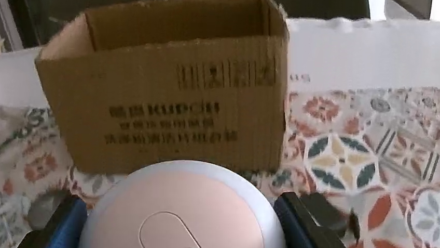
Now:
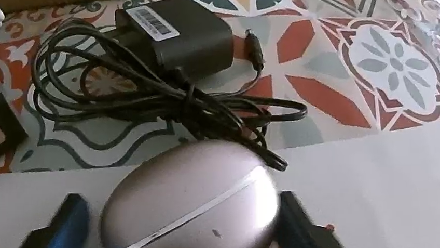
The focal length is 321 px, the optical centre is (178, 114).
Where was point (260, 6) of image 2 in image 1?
[359, 185]
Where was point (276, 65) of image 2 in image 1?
[366, 232]
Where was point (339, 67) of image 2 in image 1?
[403, 230]
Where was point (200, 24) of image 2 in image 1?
[330, 219]
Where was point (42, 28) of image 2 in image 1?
hidden
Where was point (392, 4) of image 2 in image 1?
out of view
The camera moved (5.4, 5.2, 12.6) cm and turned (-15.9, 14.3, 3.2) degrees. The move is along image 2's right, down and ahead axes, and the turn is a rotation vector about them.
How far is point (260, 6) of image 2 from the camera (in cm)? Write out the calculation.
Match in image 1: (359, 185)
Lens distortion: too large to triangulate
Depth by eye: about 20.8 cm
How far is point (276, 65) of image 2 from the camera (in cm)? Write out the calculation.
Match in image 1: (366, 232)
Lens distortion: too large to triangulate
Depth by eye: about 17.2 cm
